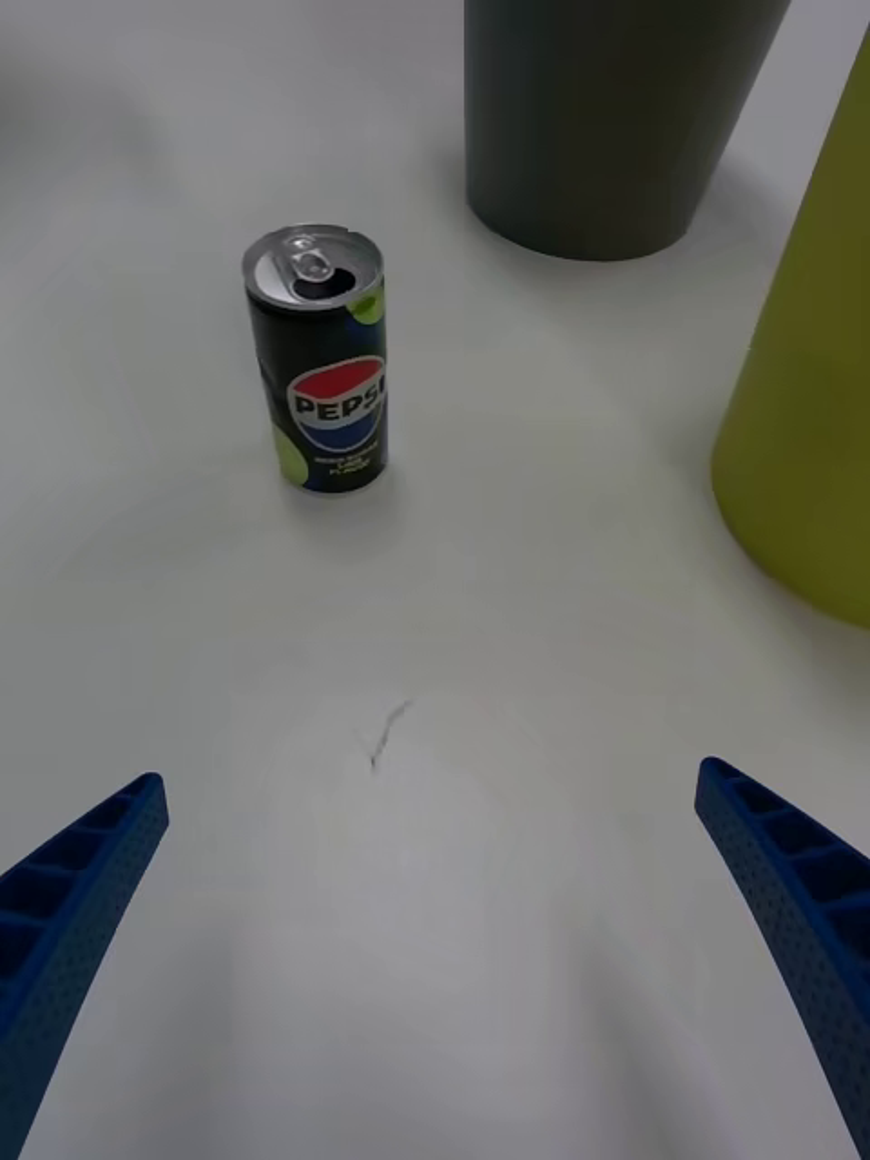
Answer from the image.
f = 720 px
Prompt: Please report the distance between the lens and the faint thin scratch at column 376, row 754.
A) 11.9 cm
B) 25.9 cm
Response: B)

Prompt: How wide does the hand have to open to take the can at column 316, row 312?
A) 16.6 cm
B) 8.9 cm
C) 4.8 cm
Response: C)

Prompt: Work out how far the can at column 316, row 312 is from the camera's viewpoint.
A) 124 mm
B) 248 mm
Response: B)

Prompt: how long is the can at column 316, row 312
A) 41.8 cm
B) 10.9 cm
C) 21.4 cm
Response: B)

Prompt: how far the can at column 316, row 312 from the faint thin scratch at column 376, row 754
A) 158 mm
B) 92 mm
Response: A)

